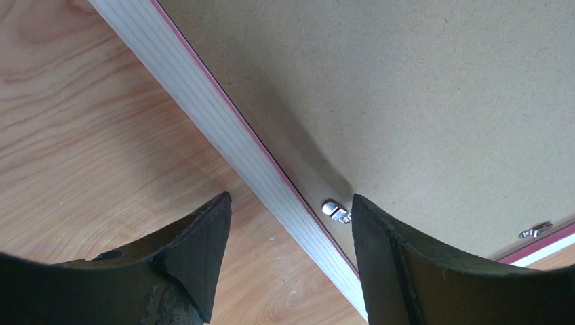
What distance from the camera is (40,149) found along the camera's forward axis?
119 mm

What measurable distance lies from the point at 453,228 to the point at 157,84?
0.627 feet

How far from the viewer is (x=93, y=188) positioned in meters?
0.133

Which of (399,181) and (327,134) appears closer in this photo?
(327,134)

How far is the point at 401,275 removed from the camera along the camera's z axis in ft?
0.267

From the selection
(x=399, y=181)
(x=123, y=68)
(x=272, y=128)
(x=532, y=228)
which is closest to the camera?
(x=123, y=68)

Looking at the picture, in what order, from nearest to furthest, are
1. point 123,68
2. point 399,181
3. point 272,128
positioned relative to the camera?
point 123,68 < point 272,128 < point 399,181

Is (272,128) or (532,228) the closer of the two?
(272,128)

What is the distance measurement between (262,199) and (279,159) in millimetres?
22

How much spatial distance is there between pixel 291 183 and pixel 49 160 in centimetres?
10.7

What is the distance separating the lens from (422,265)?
0.069 metres

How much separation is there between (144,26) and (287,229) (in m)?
0.112

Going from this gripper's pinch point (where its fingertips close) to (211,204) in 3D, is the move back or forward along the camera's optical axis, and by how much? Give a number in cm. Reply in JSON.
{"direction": "back", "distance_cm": 2.5}

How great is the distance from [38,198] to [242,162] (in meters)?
0.093

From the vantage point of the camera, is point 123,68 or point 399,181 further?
point 399,181

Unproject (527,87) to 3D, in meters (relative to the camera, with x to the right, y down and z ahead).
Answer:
(0.116, -0.039, 0.143)

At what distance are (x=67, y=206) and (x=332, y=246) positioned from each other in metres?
0.137

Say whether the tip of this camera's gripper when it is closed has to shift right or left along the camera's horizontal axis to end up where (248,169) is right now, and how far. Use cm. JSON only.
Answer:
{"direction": "left", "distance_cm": 1.9}

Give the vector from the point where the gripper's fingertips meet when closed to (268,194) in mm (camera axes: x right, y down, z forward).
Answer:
(-11, -3, -5)

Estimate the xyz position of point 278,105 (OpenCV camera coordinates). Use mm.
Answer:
(-6, -26, 128)

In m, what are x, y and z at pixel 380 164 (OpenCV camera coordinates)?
(0.046, -0.001, 0.153)

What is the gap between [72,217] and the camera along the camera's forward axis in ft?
0.457

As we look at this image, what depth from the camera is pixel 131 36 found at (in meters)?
0.100

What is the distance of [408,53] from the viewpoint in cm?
12.4

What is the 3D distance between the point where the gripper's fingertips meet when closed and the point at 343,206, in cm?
3.5

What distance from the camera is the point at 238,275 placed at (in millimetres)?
187

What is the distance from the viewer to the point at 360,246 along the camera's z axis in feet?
0.420
